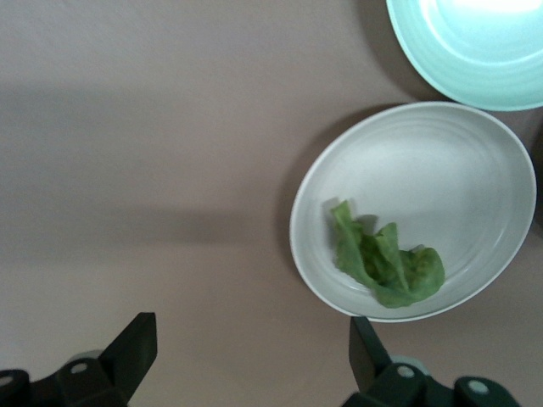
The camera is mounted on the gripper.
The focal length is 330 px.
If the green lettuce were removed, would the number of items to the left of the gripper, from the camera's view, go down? No.
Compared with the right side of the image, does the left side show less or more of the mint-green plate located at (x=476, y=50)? Less.
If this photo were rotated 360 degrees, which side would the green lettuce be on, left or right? Right.
